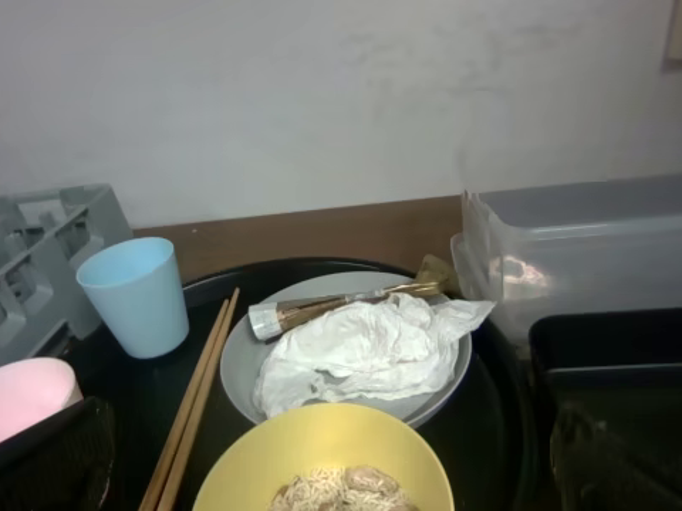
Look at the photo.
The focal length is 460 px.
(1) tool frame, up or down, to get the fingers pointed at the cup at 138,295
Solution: down
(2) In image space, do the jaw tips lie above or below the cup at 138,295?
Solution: below
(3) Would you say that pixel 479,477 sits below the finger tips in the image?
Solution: yes
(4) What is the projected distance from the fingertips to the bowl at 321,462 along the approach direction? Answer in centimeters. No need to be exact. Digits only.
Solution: 10
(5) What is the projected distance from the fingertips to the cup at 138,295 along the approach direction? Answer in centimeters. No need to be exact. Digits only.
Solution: 24
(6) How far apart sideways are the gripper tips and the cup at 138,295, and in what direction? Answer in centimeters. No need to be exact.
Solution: left: 15
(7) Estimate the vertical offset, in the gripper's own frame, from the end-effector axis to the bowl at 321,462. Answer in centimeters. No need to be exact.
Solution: down: 13
